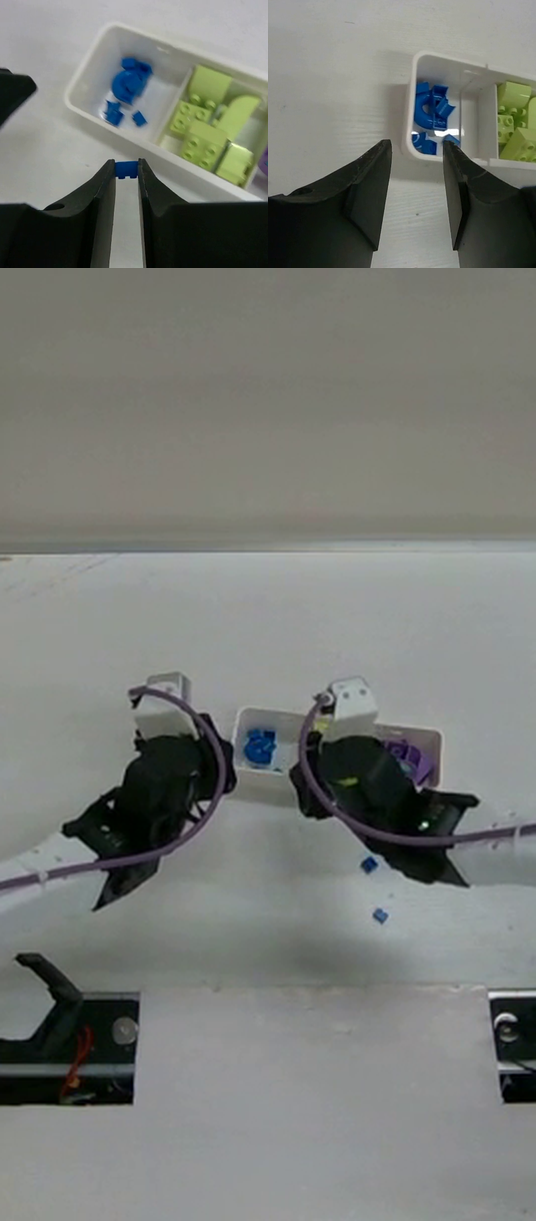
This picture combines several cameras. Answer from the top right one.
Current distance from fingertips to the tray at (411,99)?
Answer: 6.8 cm
